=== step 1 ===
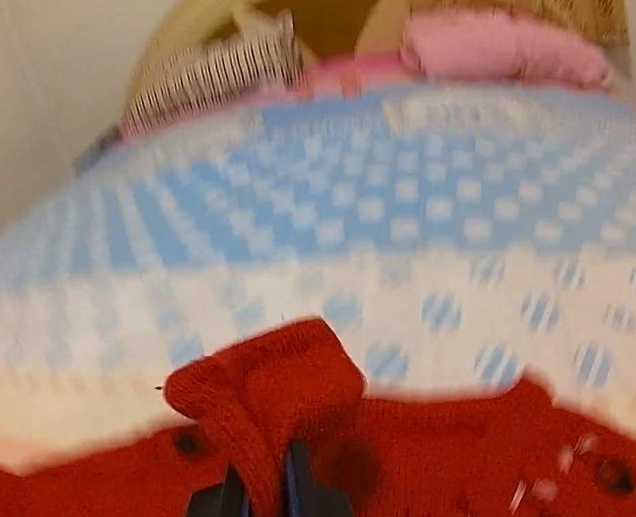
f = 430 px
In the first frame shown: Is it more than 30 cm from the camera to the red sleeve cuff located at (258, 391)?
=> nope
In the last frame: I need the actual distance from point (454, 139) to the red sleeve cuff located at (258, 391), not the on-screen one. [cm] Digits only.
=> 55.8
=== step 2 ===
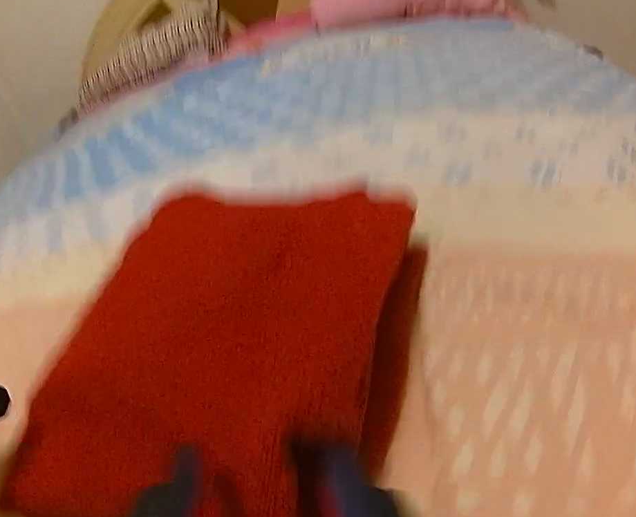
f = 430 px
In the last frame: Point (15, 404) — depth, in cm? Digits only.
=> 23.6
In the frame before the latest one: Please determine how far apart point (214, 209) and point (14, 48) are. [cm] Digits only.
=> 179.2
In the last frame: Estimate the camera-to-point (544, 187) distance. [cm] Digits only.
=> 28.6
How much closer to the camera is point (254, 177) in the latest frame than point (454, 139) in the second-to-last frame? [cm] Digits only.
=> 18.7
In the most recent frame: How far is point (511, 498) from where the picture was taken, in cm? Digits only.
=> 12.9
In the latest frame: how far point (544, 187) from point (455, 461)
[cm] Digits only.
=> 22.4
